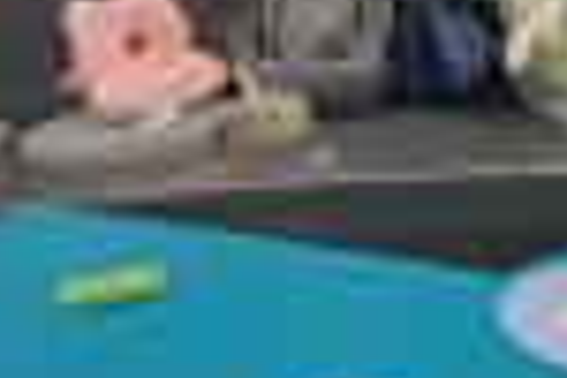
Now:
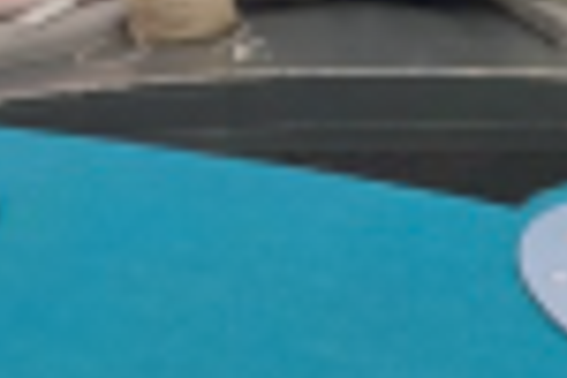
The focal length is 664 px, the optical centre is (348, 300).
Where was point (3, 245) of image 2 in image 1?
[180, 303]
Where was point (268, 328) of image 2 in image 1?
[351, 348]
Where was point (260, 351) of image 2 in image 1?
[347, 359]
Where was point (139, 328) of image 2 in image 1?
[278, 349]
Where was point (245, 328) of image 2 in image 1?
[338, 348]
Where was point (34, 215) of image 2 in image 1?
[195, 284]
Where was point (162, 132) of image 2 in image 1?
[263, 223]
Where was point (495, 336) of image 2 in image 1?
[477, 350]
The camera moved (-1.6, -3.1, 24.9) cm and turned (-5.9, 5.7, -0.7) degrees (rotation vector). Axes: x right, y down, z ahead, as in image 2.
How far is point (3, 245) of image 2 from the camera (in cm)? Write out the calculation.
In image 1: (180, 303)
Lens distortion: too large to triangulate
Estimated depth ~ 36.7 cm
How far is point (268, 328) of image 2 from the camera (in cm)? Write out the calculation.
In image 1: (351, 348)
Lens distortion: small
Without the rotation = (351, 348) rotated by (5.9, -5.7, 0.7) degrees = (285, 279)
Shift in y = 279 - 328 = -49 px
Pixels from centre = 279 - 300 = -21 px
Depth = (focal length * move down - pixels from centre * move ahead) / shift = (664 * (-3.1) - (-21) * 24.9) / (-49) = (-2058.4 - (-522.9)) / (-49) = -1535.5 / (-49) = 31.3 cm
